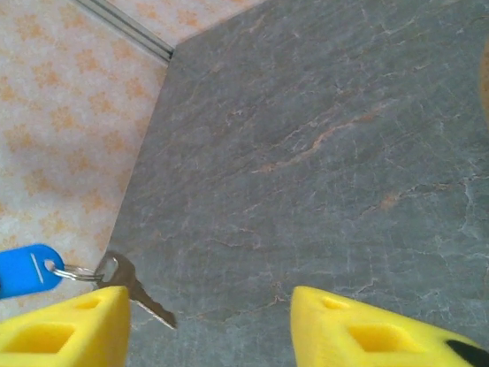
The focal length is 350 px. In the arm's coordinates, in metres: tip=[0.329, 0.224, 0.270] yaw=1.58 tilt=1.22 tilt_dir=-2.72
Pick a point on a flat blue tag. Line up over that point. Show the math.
Flat blue tag: at (25, 269)
Where the gripper would land: (480, 360)
Gap right in the image: about -0.093 m
Gap up in the image: about 0.025 m
Image right, in the arm's axes = (cos(yaw), sin(yaw)) = (cos(1.58), sin(1.58)) = (-0.009, 1.000)
Image up, in the arm's axes = (-sin(yaw), cos(yaw)) = (-1.000, -0.009)
Move = gap right * image right + gap up * image up = -0.093 * (-0.009, 1.000) + 0.025 * (-1.000, -0.009) = (-0.024, -0.093) m
Target = tip + move = (0.329, 0.224) + (-0.024, -0.093) = (0.305, 0.131) m
Length of the move = sqrt((-0.024)^2 + (-0.093)^2) = 0.096 m
Lined up already (within 0.02 m)? 0.096 >= 0.02, so no
